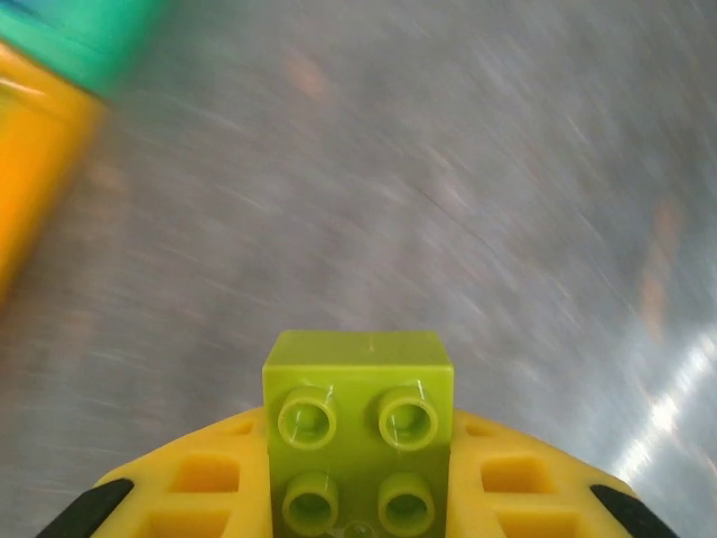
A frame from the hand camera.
<question>Estimate how far from the lens the spot at x=448, y=484 is. Tell me briefly.</question>
<answer>2.5 inches.</answer>
<question>How far off is the spot at x=560, y=219 from whoever took this picture? Tell me briefly.</question>
<answer>I'd estimate 7.2 inches.</answer>
<question>How far is the spot at x=25, y=210 to the spot at x=448, y=484? Tell me briefly.</question>
<answer>8.4 inches</answer>
